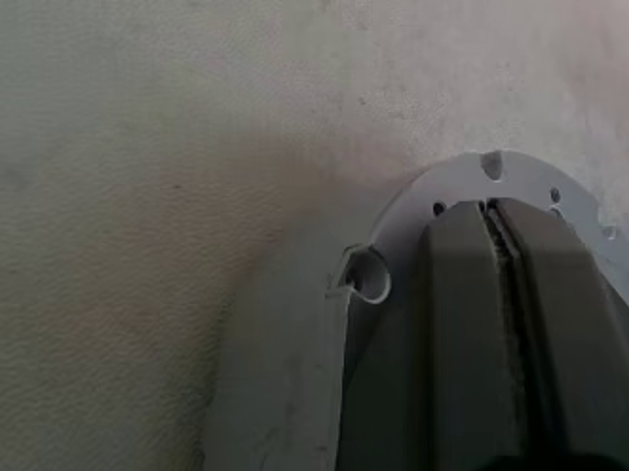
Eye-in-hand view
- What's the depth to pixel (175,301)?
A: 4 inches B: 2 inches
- A: 4 inches
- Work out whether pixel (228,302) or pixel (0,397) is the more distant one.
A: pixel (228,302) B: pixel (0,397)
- A: pixel (228,302)
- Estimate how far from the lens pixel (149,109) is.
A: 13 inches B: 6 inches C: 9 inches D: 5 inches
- D: 5 inches
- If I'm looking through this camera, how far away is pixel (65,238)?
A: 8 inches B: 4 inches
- B: 4 inches
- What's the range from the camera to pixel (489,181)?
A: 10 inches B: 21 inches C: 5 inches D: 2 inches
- C: 5 inches
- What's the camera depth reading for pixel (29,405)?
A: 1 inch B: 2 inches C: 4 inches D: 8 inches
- C: 4 inches
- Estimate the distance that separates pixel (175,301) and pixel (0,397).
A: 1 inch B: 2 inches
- A: 1 inch
